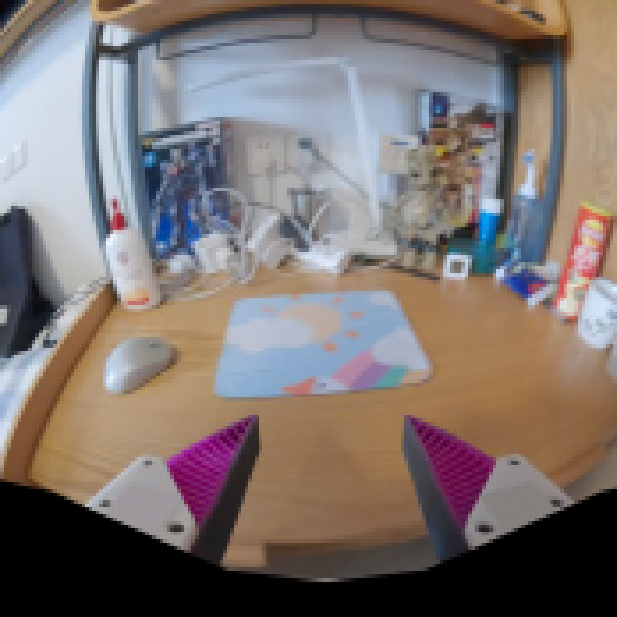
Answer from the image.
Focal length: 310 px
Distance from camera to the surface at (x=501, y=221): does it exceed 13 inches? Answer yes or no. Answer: Yes.
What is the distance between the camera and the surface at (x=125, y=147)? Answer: 20.4 inches.
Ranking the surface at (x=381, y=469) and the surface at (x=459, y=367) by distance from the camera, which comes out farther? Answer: The surface at (x=459, y=367).
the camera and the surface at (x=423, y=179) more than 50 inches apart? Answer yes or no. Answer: No.
